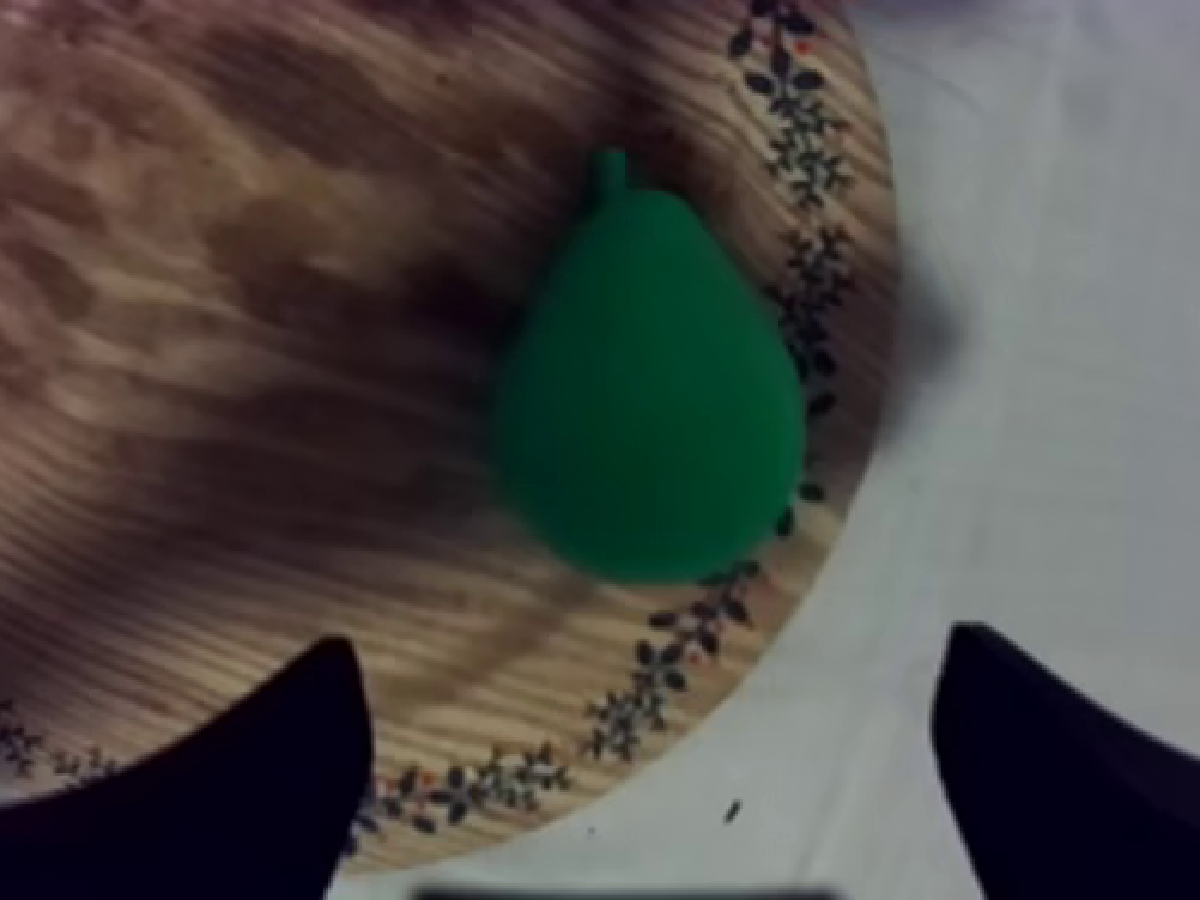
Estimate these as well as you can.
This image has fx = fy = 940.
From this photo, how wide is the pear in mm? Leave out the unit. 61
